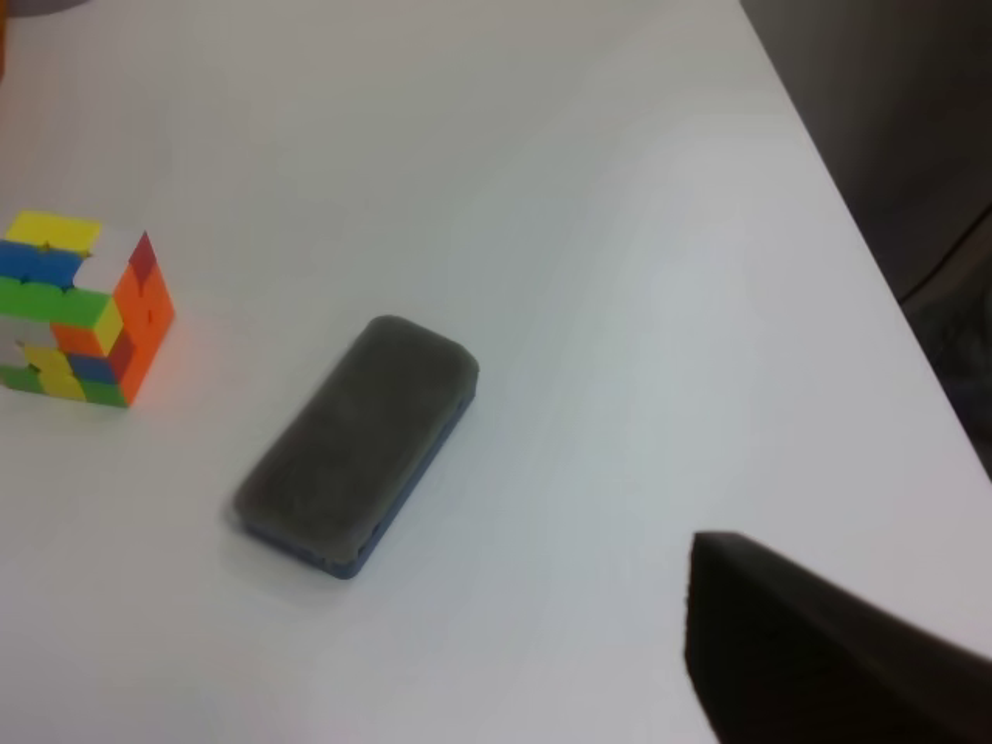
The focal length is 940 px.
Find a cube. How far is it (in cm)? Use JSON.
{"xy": [78, 310], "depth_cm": 32.8}
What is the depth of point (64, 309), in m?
0.327
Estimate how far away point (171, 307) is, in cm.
38.8
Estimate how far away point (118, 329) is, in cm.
34.3
